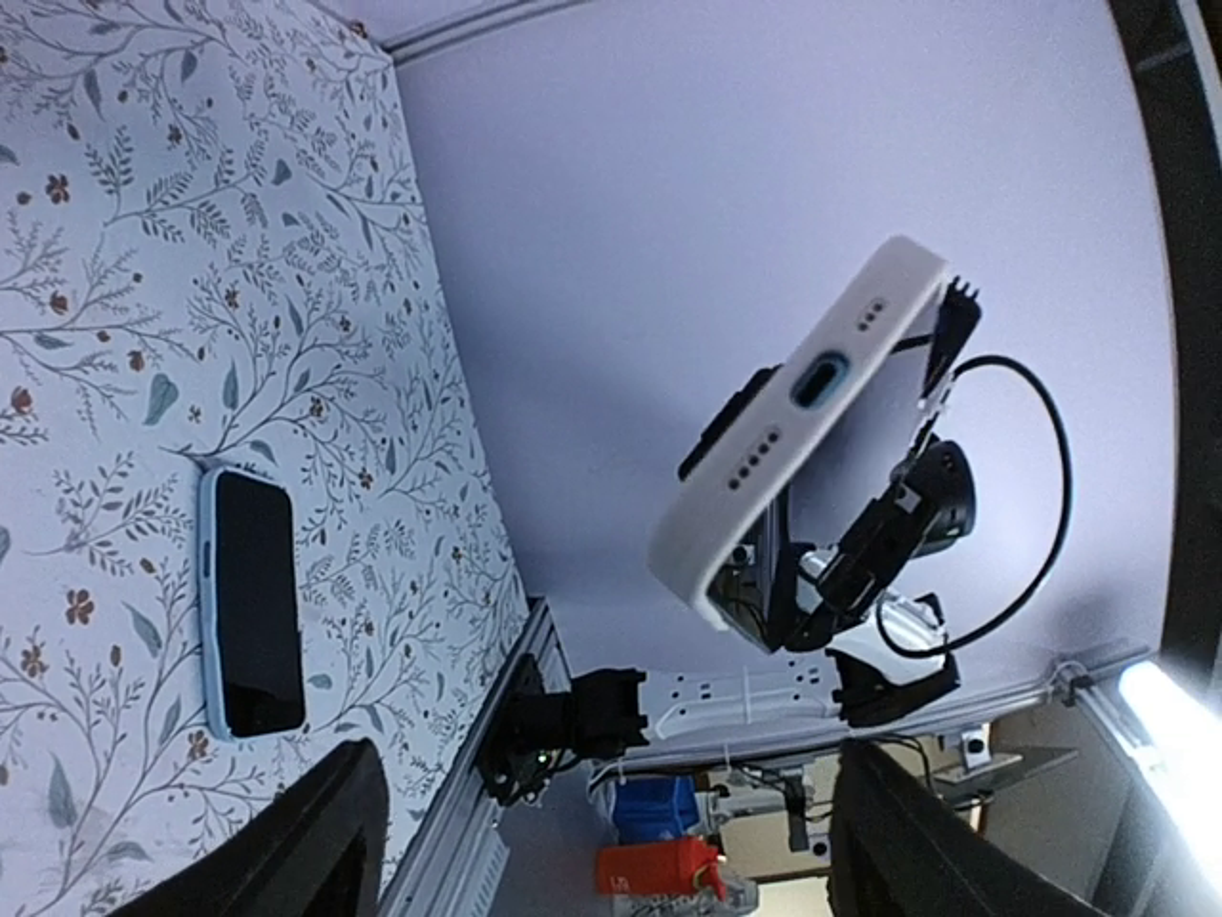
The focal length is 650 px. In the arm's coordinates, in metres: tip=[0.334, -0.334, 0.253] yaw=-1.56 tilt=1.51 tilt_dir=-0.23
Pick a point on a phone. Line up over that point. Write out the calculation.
Phone: at (249, 581)
Going straight down, the gripper lands: left of the image
Gap right in the image ≈ 0.102 m
Gap up in the image ≈ 0.162 m
Image right, in the arm's axes = (cos(yaw), sin(yaw)) = (cos(-1.56), sin(-1.56)) = (0.011, -1.000)
Image up, in the arm's axes = (-sin(yaw), cos(yaw)) = (1.000, 0.011)
Move = gap right × image right + gap up × image up = 0.102 × (0.011, -1.000) + 0.162 × (1.000, 0.011) = (0.163, -0.100) m
Target = tip + move = (0.334, -0.334) + (0.163, -0.100) = (0.497, -0.434) m
Distance to move = √(0.163² + (-0.100)²) = 0.191 m
Lined up already (within 0.02 m)? 0.191 ≥ 0.02, so no
